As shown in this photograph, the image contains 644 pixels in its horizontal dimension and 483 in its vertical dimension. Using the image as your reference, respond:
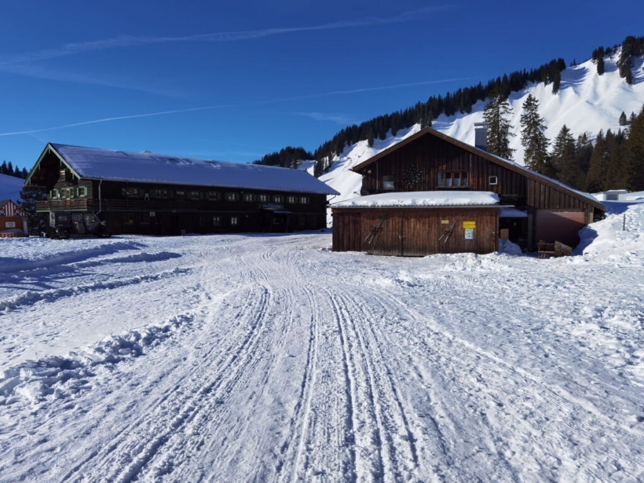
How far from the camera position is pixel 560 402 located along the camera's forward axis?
3861 millimetres

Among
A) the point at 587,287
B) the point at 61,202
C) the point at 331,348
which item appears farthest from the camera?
the point at 61,202

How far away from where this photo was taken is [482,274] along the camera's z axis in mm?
12828

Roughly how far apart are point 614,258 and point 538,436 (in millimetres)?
14951

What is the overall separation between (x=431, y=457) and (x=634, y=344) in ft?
14.9

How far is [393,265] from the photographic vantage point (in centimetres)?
1641

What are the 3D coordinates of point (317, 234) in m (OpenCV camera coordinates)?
(-0.41, -0.66, 36.25)

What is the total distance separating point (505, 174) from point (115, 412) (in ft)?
81.1

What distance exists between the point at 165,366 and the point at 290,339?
1978 millimetres

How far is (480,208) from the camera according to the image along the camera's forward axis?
19547 mm

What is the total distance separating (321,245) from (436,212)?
8.24 meters

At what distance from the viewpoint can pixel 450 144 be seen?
24.0 m

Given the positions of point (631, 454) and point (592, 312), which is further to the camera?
point (592, 312)

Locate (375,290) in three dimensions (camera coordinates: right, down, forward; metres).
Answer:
(1.51, 1.39, 10.34)

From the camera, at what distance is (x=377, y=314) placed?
7.66 metres

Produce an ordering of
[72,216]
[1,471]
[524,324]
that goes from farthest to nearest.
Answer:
[72,216]
[524,324]
[1,471]

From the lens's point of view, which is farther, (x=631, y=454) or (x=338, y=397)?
(x=338, y=397)

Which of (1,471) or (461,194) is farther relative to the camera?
(461,194)

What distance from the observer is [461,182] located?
945 inches

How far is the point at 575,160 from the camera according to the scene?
62.9 m

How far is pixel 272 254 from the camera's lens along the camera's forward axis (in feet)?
64.7

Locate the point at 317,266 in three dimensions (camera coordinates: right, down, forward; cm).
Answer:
(-20, 105, 1540)

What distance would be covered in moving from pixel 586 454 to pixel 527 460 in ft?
1.70
